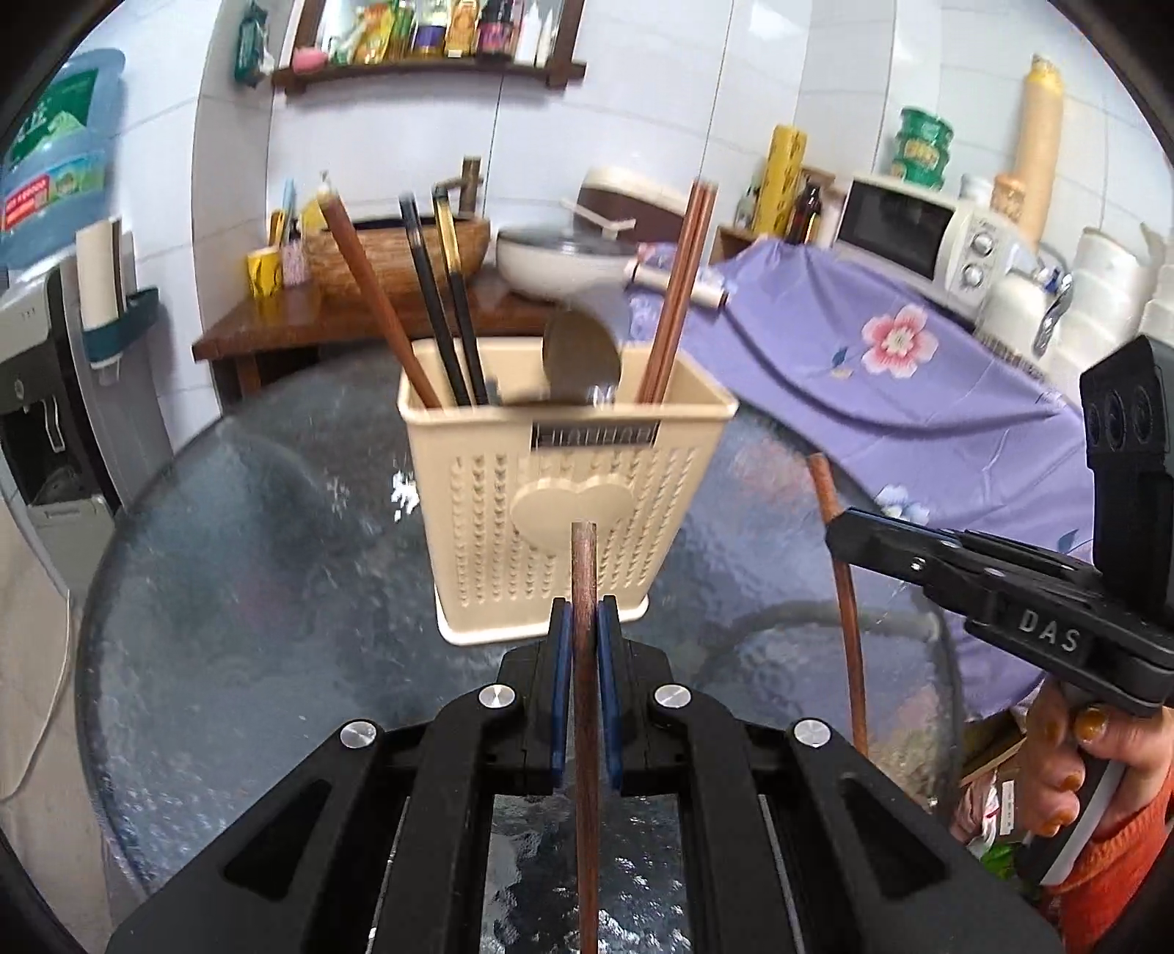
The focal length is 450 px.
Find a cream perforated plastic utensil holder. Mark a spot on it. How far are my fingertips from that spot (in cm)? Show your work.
Where the fingertips would meet: pixel (585, 611), depth ≈ 13.1 cm
Cream perforated plastic utensil holder: pixel (503, 478), depth ≈ 17.9 cm
Ahead = object depth - fingertip depth = 17.9 - 13.1 = 4.8 cm
Right of the fingertips ≈ -3.3 cm
Down from the fingertips ≈ -4.1 cm
Distance = √(ahead² + right² + down²) = √(4.8² + (-3.3)² + (-4.1)²) = 7.1 cm
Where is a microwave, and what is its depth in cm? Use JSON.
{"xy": [923, 220], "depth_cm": 61.4}
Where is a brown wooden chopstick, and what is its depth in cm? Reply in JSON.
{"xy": [821, 472], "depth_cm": 16.5}
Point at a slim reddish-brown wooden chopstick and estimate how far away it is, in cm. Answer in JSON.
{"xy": [585, 597], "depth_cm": 11.9}
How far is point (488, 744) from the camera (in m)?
0.067
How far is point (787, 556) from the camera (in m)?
0.353
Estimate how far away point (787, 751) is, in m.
0.062
